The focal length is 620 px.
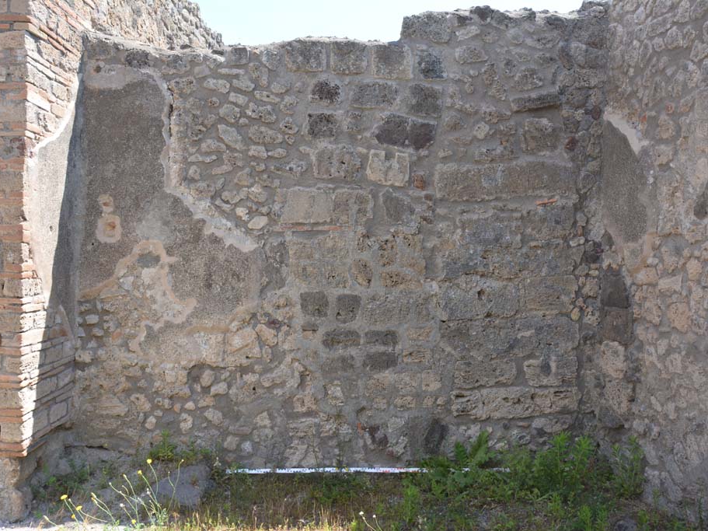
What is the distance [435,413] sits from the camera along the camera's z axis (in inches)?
159

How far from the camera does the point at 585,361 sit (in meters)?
4.10

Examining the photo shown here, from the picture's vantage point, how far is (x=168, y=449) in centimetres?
386

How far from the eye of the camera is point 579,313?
161 inches

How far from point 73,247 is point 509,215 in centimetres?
279

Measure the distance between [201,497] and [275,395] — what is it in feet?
2.42

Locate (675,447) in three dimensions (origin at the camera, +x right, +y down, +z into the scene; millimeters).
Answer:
(1745, 986, 3351)

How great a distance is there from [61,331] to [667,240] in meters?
3.59

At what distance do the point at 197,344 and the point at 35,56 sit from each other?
1909 millimetres

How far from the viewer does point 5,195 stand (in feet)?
11.3

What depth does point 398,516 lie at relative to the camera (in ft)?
11.2

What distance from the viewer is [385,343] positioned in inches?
158

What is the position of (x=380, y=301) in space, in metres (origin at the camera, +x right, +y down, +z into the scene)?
(0.17, 0.23, 4.01)

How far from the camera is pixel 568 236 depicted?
13.4ft

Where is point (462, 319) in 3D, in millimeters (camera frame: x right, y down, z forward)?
(706, 355, 4051)

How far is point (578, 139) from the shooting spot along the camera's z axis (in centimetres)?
410

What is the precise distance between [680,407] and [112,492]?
3.26m

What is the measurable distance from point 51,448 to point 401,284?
237cm
